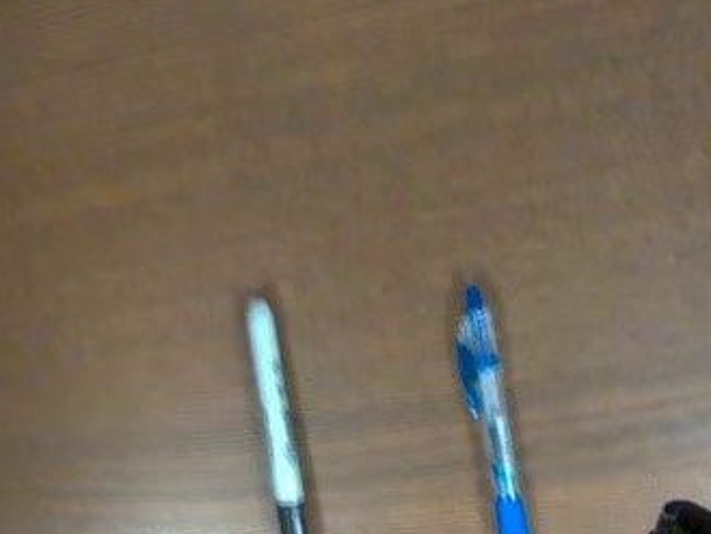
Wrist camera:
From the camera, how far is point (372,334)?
293 mm.
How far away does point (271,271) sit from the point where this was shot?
295 mm.
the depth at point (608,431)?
288 mm.
